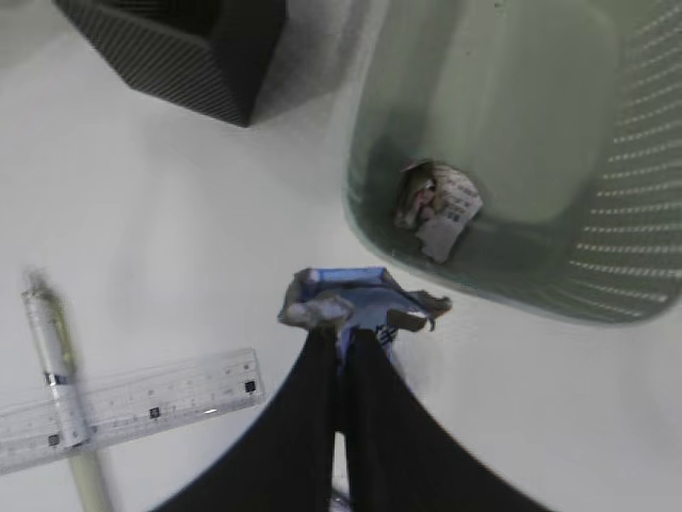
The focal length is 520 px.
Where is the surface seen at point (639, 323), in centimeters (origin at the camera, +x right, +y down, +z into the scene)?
(11.3, 3.4, 20.1)

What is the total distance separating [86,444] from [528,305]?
0.231m

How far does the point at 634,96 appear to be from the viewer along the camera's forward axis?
0.963 ft

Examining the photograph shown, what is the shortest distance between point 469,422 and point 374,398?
0.736ft

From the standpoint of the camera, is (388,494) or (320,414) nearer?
(388,494)

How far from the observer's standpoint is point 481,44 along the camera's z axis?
30.7cm

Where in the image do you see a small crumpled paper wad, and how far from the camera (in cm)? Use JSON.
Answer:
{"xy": [357, 302], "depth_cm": 12.0}

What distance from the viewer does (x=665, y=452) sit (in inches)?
11.41

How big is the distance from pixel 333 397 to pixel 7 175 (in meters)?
0.281

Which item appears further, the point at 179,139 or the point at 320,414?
the point at 179,139

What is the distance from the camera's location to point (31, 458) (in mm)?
271

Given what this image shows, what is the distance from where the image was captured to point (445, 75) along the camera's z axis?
305mm

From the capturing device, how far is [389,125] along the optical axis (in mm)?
300

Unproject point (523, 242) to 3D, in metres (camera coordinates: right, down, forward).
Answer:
(0.102, 0.004, 0.297)

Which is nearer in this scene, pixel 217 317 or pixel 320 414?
pixel 320 414

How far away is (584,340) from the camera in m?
0.294

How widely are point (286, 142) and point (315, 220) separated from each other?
0.048m

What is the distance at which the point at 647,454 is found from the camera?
0.949ft
